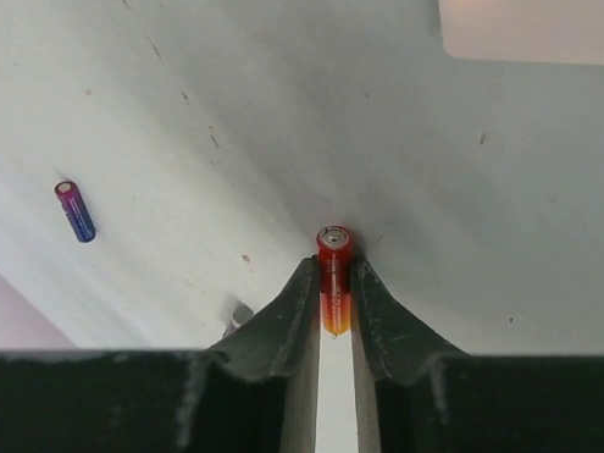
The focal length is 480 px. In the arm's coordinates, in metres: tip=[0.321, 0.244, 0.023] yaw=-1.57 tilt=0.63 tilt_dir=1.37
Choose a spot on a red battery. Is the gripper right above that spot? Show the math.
Red battery: at (333, 239)
Spot straight below the gripper: (337, 269)
Offset right in the image ≈ -0.001 m
Offset up in the image ≈ 0.013 m
Image right, in the arm's axes = (cos(yaw), sin(yaw)) = (cos(-1.57), sin(-1.57)) = (0.001, -1.000)
Image up, in the arm's axes = (-sin(yaw), cos(yaw)) = (1.000, 0.001)
Move = offset right × image right + offset up × image up = -0.001 × (0.001, -1.000) + 0.013 × (1.000, 0.001) = (0.013, 0.001) m
Target = tip + move = (0.321, 0.244) + (0.013, 0.001) = (0.334, 0.245) m
Distance to move = √(0.013² + 0.001²) = 0.013 m
Lined up (within 0.02 m)? 0.013 < 0.02, so yes
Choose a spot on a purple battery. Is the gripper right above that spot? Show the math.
Purple battery: at (68, 193)
Spot straight below the gripper: (337, 269)
Offset right in the image ≈ -0.166 m
Offset up in the image ≈ -0.045 m (measured parallel to the ground, though from here the point appears above the landing spot)
Image right, in the arm's axes = (cos(yaw), sin(yaw)) = (cos(-1.57), sin(-1.57)) = (0.001, -1.000)
Image up, in the arm's axes = (-sin(yaw), cos(yaw)) = (1.000, 0.001)
Move = offset right × image right + offset up × image up = -0.166 × (0.001, -1.000) + (-0.045) × (1.000, 0.001) = (-0.045, 0.166) m
Target = tip + move = (0.321, 0.244) + (-0.045, 0.166) = (0.276, 0.410) m
Distance to move = √((-0.045)² + 0.166²) = 0.172 m
Lined up (within 0.02 m)? 0.172 ≥ 0.02, so no
